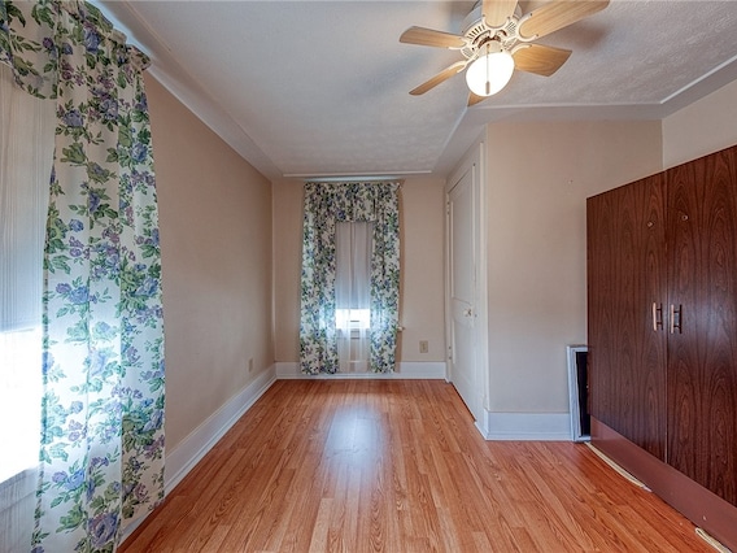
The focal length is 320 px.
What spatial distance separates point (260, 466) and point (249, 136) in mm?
2429

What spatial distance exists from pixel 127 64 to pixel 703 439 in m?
3.23

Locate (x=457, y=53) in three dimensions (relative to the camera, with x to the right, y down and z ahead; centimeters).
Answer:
(45, -114, 165)

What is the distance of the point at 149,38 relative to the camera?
1506mm

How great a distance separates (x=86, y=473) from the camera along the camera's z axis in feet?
3.98

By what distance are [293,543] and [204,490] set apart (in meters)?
0.71

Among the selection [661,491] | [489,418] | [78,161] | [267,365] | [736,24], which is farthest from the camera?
[267,365]

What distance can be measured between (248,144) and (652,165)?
10.4 feet

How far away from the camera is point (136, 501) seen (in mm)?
1516

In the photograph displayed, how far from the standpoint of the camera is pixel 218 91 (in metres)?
1.94

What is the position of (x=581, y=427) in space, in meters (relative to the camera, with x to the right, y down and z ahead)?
(1.56, 1.11, 2.37)

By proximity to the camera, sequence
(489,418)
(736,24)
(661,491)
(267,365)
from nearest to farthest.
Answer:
(736,24)
(661,491)
(489,418)
(267,365)

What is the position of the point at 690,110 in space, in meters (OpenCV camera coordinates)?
(2.17, -1.12, 2.19)

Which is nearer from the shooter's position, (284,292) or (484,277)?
(484,277)

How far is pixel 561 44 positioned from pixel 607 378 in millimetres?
1991

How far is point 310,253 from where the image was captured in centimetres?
373

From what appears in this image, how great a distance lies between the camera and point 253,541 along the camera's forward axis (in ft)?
4.87

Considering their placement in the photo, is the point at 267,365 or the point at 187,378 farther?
the point at 267,365

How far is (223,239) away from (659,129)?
343cm

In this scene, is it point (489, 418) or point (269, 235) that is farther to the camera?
point (269, 235)

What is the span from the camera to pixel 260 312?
340 cm

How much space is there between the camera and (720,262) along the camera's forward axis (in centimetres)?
146

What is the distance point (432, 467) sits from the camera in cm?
205
